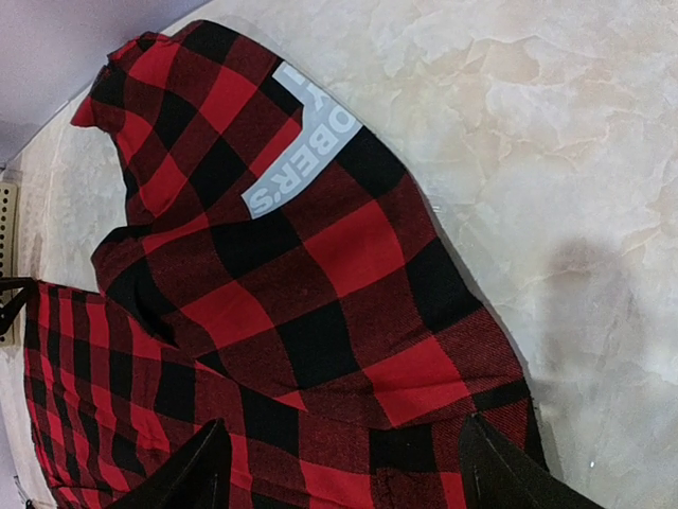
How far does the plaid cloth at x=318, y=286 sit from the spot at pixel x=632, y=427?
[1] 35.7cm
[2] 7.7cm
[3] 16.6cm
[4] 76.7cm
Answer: 3
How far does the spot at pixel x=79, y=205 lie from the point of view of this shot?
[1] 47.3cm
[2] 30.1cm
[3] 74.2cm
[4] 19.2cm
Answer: 2
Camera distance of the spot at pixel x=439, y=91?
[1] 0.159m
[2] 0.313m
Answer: 1
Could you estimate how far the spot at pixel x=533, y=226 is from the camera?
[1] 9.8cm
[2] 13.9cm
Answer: 2
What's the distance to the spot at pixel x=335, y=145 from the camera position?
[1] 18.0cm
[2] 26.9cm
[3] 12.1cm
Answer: 1
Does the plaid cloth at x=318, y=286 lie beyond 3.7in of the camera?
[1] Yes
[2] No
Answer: 1
